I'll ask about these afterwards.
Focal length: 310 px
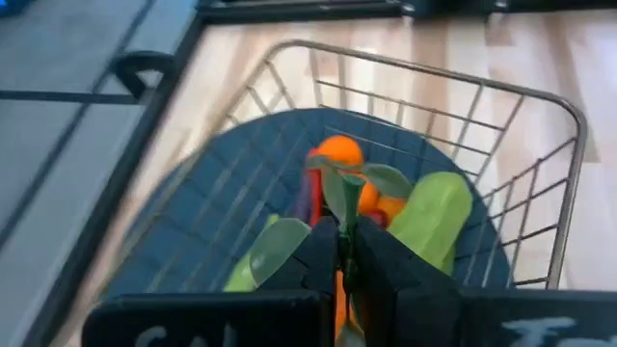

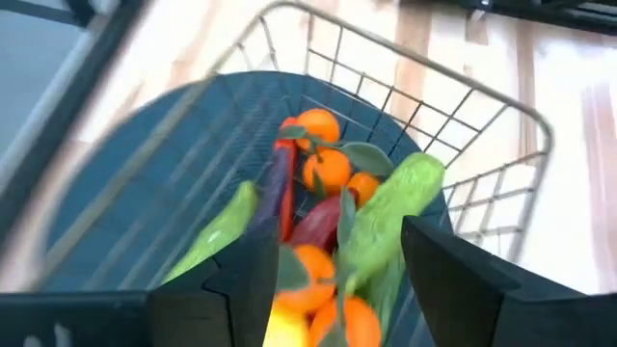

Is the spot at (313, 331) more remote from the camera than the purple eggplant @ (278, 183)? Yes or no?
No
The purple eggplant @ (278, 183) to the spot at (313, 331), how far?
Straight line: 0.11 metres.
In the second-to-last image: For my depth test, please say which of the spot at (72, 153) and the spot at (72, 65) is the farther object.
The spot at (72, 65), I'd say.
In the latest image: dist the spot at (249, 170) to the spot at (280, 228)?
Just about 0.22 metres.
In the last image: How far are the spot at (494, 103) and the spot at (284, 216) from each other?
About 0.29 metres, straight-line.
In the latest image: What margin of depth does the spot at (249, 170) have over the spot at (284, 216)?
About 0.06 metres.
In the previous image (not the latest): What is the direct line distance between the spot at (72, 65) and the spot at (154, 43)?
0.57 metres or so.
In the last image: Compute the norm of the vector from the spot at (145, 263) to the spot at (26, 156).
Just about 0.16 metres.
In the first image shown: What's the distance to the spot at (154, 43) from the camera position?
That's 1.96 metres.
